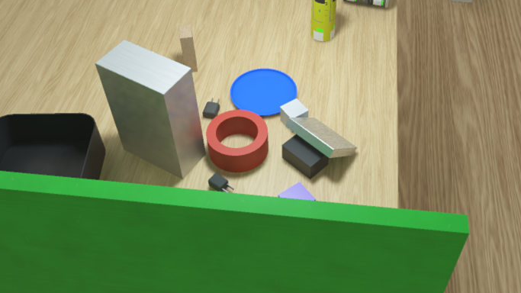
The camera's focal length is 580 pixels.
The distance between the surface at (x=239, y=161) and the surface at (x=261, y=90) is 21.2 centimetres.
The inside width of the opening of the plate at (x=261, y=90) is 12.9 centimetres.
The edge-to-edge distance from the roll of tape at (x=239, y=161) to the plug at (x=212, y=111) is 3.3 centimetres.
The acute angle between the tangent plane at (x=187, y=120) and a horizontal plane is 90 degrees.
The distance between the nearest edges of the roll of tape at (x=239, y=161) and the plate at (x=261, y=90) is 2.7 centimetres.
